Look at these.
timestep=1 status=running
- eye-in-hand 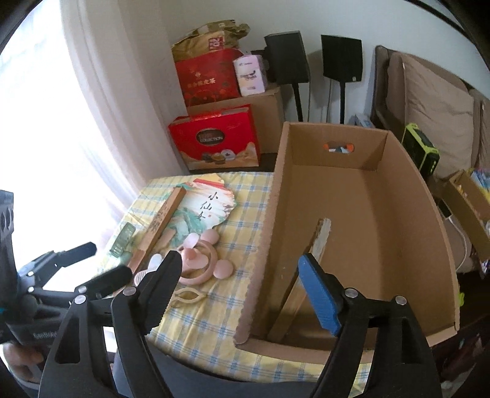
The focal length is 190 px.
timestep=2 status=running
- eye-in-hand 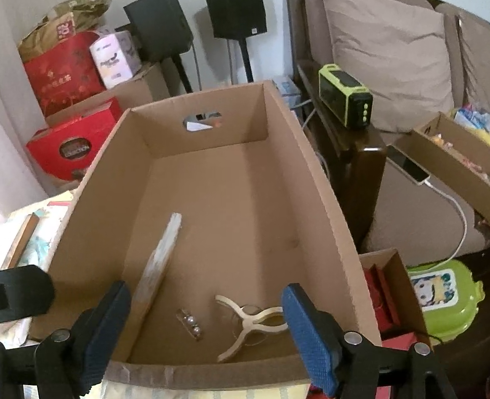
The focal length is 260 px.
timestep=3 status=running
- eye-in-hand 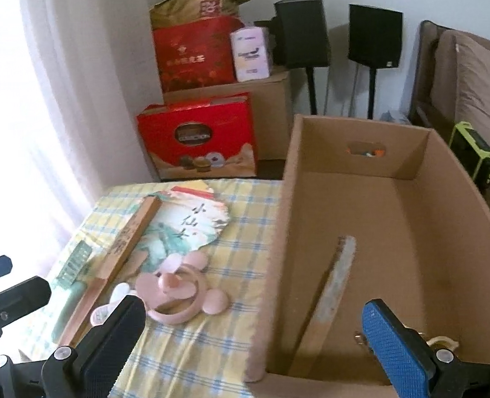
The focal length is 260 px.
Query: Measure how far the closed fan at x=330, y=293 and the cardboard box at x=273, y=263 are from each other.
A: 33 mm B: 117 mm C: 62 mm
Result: B
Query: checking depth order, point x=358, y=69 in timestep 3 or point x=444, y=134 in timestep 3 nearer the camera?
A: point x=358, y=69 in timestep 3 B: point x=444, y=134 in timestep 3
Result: B
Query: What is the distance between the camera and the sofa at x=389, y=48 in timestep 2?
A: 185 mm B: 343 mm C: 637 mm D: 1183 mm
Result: C
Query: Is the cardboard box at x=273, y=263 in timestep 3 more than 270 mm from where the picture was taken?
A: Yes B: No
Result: B
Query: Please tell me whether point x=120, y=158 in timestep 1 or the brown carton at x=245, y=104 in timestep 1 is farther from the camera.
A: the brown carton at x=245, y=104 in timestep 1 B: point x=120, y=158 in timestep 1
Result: A
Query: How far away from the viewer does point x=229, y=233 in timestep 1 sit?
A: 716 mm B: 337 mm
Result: B
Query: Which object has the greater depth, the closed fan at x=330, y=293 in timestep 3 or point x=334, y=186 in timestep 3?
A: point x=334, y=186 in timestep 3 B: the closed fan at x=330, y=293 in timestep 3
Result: A
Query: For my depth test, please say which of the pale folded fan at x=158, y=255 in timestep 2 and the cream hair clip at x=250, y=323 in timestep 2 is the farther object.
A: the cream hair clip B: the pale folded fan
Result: B
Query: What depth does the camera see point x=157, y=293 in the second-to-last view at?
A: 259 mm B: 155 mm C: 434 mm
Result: A
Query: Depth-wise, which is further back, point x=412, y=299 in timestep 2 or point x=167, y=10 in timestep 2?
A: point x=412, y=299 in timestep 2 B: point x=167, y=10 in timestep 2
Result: B
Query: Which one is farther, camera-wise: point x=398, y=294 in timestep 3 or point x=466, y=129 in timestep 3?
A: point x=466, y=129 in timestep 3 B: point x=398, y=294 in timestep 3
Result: A
